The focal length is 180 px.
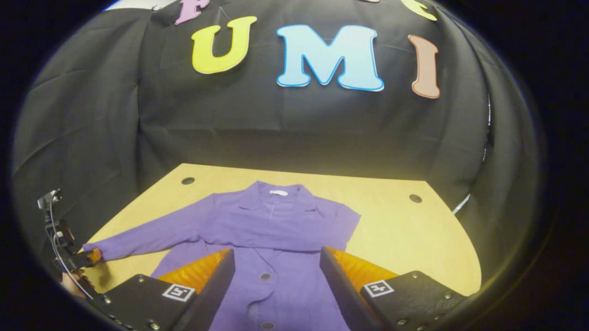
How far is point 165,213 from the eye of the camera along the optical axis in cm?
39.1

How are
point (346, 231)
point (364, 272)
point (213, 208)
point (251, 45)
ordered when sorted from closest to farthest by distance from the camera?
1. point (364, 272)
2. point (346, 231)
3. point (213, 208)
4. point (251, 45)

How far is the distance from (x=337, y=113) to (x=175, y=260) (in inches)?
25.10

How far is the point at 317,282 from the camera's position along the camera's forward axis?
0.794 ft

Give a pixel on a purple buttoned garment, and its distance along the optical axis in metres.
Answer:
(275, 221), 0.404 metres

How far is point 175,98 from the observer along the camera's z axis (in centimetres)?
59.6

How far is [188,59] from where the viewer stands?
51.5 centimetres

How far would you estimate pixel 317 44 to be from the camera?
1.501ft

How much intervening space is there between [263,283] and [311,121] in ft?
1.768

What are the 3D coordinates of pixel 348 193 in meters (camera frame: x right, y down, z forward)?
(0.173, 0.099, 0.541)

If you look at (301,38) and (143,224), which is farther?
(301,38)

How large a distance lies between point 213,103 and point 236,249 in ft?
1.941

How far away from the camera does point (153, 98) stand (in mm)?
592

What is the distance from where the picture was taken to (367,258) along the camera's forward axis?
298 millimetres

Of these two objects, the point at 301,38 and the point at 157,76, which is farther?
the point at 157,76

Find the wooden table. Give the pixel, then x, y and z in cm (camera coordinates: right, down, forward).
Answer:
(407,243), at (28.0, 20.8, 32.4)

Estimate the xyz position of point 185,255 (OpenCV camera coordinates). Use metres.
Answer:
(-0.218, 0.210, 0.265)

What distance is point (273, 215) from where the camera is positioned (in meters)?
0.431

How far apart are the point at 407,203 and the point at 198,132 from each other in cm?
84.6
